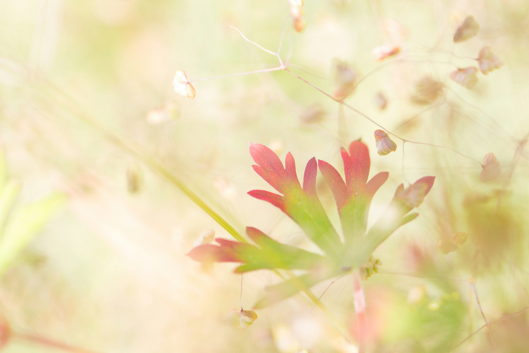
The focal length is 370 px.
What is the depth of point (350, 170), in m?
0.05
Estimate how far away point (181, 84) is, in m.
0.05
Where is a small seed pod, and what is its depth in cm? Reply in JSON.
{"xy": [343, 79], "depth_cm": 5.8}
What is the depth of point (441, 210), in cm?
7.2
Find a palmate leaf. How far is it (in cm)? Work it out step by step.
Position in the image: (316, 220)
Opposite edges: (193, 259), (433, 178)
Apparent span = √((433 − 193)² + (259 − 178)²) = 253 px
Actual span ≈ 3.2 cm
Distance from the camera = focal length × actual span ÷ apparent span = 370 × 3.2 ÷ 253 = 4.7 cm
